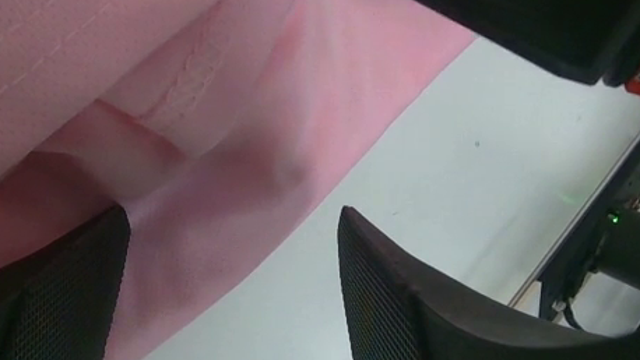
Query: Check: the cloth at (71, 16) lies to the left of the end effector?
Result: Yep
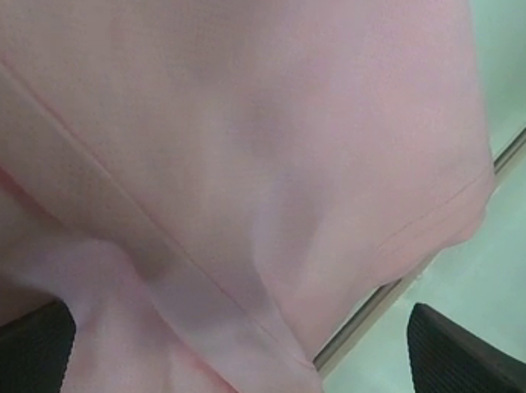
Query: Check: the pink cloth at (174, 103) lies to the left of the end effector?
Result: Yep
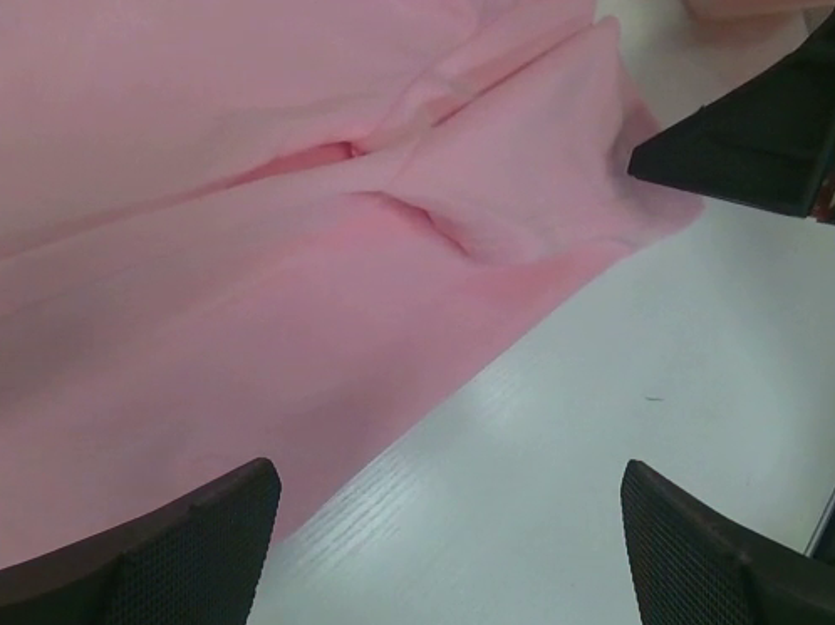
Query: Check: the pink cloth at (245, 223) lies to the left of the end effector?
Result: Yep
